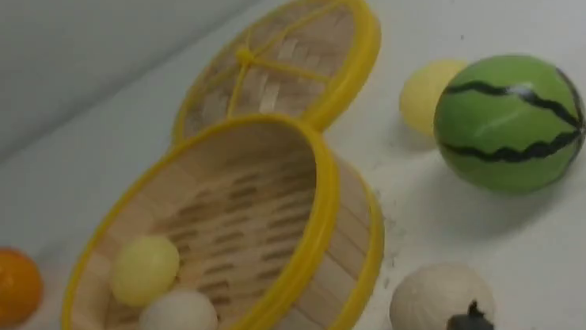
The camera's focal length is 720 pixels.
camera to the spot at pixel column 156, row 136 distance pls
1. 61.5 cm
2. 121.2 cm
1.

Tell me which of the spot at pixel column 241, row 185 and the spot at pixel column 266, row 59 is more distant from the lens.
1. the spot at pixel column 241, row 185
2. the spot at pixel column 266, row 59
2.

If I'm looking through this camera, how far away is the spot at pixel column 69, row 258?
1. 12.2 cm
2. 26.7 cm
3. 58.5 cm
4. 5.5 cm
3.

